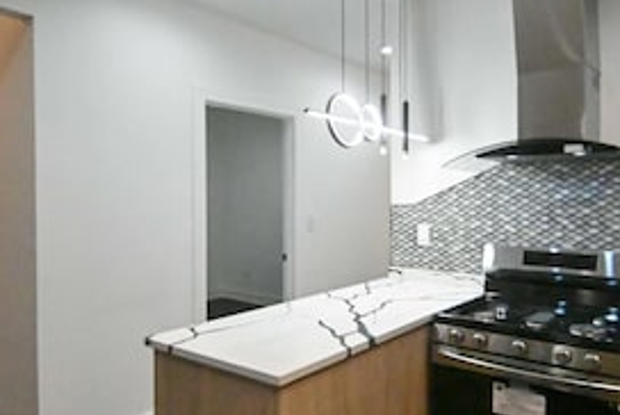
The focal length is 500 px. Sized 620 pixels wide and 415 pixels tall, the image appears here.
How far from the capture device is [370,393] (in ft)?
5.58

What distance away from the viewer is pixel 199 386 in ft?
5.16

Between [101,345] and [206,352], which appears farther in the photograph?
[101,345]

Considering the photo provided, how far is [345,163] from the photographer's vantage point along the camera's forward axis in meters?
4.36

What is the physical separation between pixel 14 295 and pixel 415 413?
2.12 meters

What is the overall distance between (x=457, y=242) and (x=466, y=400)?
1027 mm

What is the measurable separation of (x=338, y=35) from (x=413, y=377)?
2670 mm

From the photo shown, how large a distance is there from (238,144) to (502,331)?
181 inches

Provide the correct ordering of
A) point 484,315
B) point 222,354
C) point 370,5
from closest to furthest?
1. point 222,354
2. point 484,315
3. point 370,5

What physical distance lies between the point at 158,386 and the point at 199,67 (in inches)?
84.9

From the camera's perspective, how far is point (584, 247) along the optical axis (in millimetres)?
2232

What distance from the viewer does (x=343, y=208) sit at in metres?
4.37

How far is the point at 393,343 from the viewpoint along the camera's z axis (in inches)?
71.9

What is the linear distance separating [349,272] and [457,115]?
2095mm

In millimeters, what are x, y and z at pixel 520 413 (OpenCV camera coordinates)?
(788, 758, 1708)

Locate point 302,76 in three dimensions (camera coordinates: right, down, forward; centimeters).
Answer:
(-1, -101, 397)

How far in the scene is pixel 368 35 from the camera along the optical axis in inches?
139

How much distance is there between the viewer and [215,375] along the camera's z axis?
1528 mm

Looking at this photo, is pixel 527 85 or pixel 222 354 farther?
pixel 527 85

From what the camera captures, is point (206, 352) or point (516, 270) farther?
point (516, 270)

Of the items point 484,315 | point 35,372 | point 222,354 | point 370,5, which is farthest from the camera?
point 370,5

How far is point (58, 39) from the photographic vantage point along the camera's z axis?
267cm

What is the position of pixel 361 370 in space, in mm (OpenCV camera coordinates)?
(194, 558, 1657)
